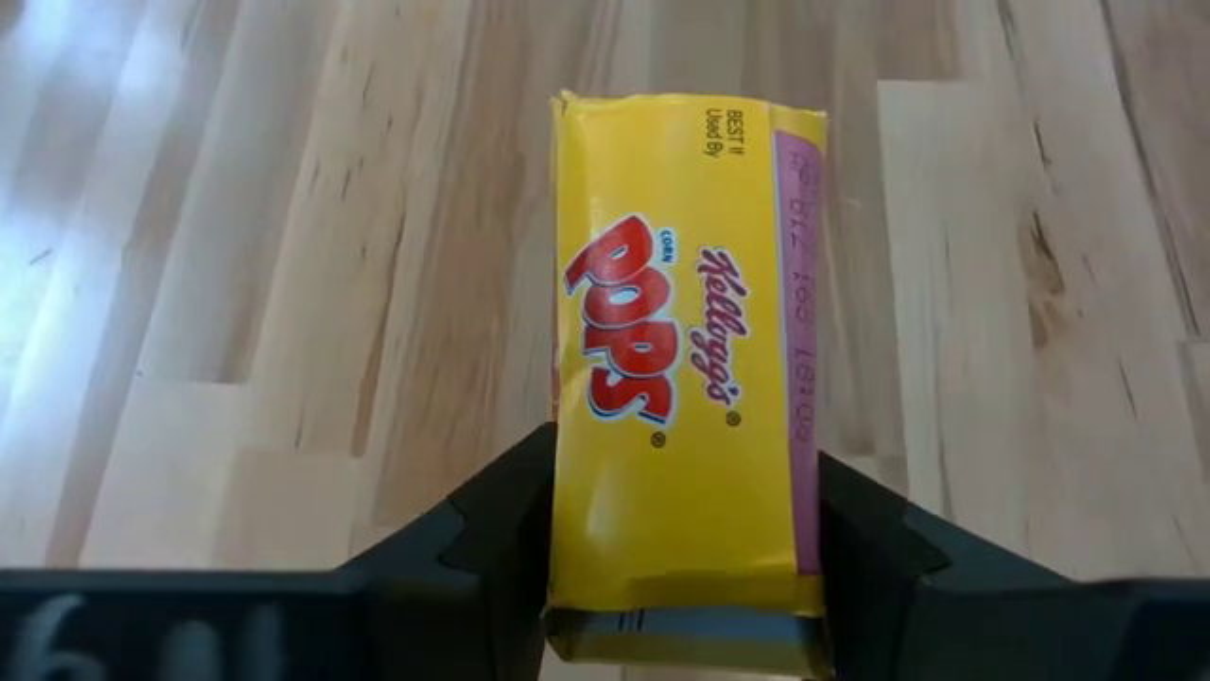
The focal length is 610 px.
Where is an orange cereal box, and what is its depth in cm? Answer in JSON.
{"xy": [687, 169], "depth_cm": 7.5}
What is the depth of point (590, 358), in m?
0.071
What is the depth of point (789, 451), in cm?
6.9
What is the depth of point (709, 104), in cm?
7.9
